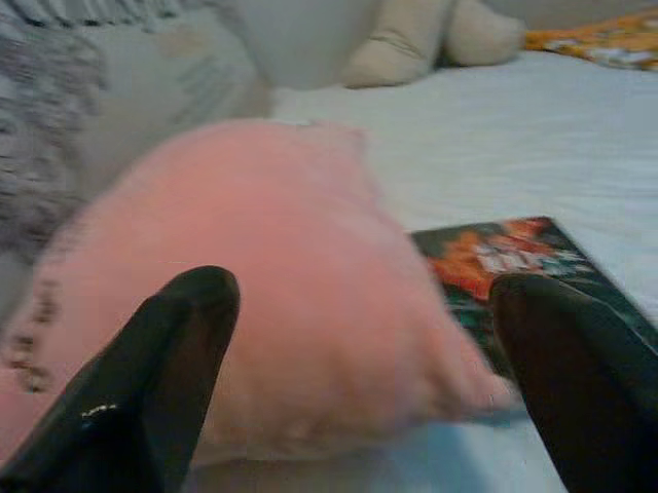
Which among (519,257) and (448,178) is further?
(448,178)

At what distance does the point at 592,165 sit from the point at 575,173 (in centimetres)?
3.2

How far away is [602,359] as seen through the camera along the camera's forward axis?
6.5cm

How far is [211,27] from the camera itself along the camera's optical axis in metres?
0.833

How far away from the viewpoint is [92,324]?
0.645 feet

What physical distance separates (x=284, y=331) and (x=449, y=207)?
348mm

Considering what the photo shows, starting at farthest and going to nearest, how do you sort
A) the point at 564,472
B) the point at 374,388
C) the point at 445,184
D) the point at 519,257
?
1. the point at 445,184
2. the point at 519,257
3. the point at 374,388
4. the point at 564,472

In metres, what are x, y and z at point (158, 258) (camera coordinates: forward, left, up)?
(0.211, 0.088, -0.005)

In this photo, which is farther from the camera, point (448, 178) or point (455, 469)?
point (448, 178)

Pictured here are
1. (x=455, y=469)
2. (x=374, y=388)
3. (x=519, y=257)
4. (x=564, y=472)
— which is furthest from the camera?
(x=519, y=257)

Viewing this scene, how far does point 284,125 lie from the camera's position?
15.16 inches

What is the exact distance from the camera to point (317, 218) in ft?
0.798

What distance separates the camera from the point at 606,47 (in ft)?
3.403

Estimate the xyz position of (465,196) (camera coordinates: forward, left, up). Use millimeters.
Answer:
(504, -158, 62)

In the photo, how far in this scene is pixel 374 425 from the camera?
0.193m

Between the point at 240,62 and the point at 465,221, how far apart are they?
69.3cm

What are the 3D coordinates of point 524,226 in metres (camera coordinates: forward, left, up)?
(0.406, -0.186, 0.021)

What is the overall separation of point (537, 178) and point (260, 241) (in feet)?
1.418

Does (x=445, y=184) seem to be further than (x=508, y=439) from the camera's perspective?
Yes

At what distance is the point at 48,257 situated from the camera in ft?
0.815

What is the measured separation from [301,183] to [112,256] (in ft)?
0.400

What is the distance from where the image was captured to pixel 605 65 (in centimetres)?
94.1

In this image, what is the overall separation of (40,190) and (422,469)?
33.2 centimetres
